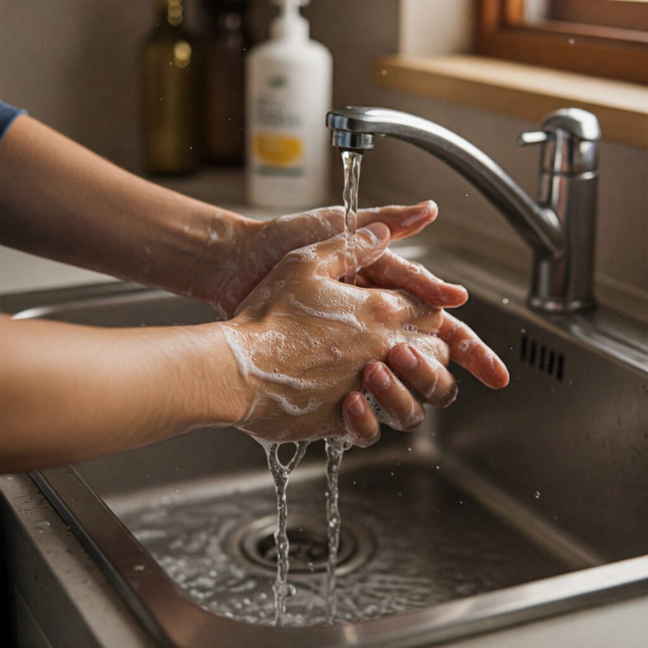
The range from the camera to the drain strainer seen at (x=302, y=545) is 1121 mm.
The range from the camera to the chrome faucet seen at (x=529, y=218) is 1119 mm.
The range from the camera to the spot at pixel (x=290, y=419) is 946 mm.
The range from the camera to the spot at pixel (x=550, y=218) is 1128 mm.
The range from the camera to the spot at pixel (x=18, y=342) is 803 mm.
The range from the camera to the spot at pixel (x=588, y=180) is 1124 mm.
